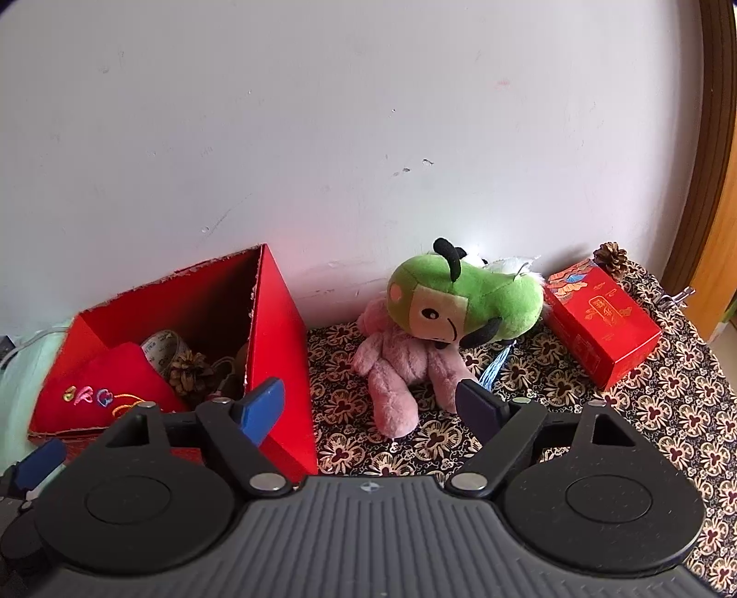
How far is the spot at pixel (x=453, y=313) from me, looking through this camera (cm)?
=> 25.8
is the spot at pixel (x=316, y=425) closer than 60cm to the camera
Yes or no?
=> Yes
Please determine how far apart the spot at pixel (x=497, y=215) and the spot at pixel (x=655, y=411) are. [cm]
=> 26.6
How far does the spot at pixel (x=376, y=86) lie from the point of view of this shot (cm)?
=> 24.6
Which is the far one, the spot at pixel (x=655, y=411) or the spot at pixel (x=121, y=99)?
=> spot at pixel (x=655, y=411)
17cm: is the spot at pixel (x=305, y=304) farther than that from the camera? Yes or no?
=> Yes
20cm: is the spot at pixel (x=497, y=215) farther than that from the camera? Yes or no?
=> Yes
